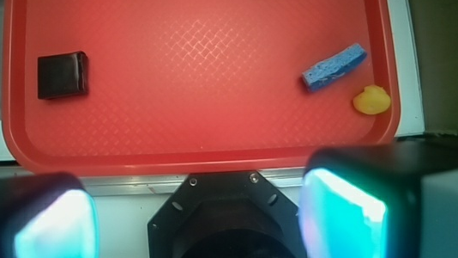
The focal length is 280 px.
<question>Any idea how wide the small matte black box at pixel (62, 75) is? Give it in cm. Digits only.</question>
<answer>4.8</answer>
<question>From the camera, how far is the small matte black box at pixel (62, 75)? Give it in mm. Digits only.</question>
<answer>271</answer>
